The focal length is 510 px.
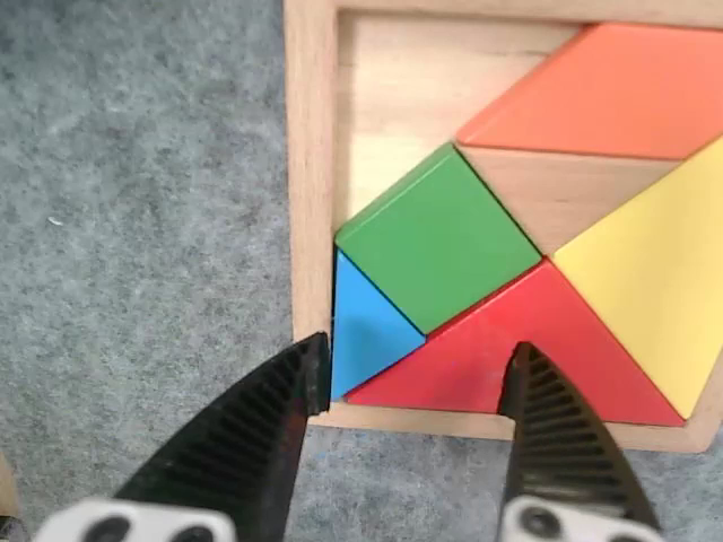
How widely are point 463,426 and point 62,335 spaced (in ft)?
0.40

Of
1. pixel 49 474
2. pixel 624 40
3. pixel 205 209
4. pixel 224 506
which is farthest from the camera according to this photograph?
pixel 49 474

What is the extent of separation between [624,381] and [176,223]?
0.428ft

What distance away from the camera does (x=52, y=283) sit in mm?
145

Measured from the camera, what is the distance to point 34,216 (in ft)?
0.44

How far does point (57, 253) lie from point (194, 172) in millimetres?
47

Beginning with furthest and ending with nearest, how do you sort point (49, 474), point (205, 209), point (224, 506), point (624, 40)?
point (49, 474), point (205, 209), point (624, 40), point (224, 506)

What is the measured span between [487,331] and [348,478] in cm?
8.1

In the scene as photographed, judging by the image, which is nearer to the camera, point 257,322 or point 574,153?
point 574,153

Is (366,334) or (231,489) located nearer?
(231,489)

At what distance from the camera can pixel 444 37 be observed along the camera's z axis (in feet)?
0.36

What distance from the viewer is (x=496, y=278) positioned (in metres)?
0.13

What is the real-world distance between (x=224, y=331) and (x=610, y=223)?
0.11m

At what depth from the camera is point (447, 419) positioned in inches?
6.05

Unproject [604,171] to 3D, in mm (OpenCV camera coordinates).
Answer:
(58, -22, 120)

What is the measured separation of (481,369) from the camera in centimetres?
14.4

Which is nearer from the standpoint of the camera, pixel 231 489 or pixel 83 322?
pixel 231 489

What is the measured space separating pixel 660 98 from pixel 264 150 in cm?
9.0

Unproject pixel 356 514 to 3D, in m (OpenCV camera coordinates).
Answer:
(0.000, 0.092, 0.190)

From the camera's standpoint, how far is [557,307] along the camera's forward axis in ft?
0.44

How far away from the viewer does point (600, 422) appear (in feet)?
0.31

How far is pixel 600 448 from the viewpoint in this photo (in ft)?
0.30

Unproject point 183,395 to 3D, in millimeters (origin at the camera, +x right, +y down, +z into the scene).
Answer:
(-55, 42, 163)
